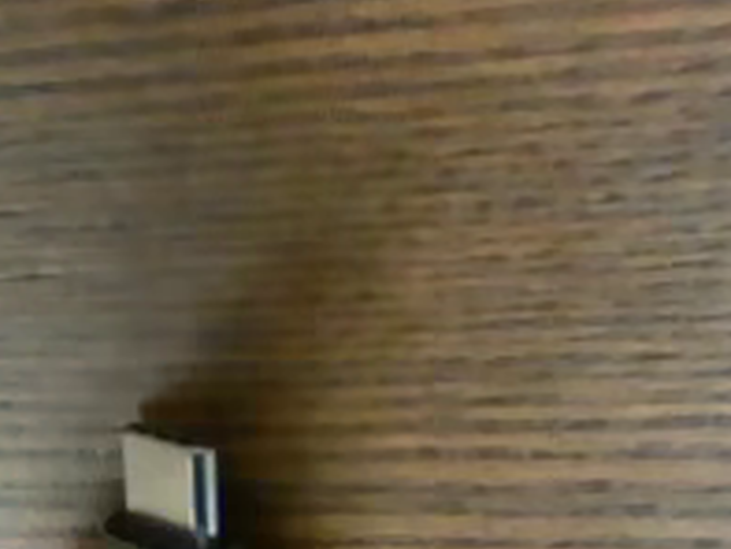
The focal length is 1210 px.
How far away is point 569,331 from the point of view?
8.0cm

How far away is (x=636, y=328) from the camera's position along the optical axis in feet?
0.262

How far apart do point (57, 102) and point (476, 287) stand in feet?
0.098

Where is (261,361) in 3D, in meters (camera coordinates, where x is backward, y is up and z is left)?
(-0.084, -0.006, 0.007)

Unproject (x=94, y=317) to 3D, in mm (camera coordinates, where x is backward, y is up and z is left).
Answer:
(-84, -3, 19)

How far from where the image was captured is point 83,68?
0.077 meters

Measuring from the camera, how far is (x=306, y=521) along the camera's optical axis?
0.291 ft

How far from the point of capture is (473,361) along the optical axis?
82 mm

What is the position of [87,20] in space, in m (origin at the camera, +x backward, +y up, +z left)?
(-0.075, 0.016, 0.018)

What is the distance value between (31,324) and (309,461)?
0.022 meters

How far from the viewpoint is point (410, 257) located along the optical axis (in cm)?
8.0

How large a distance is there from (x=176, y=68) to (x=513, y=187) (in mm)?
22

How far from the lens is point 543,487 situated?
0.085 meters

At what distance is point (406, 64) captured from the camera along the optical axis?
0.074 metres

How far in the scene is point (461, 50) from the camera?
0.074 m
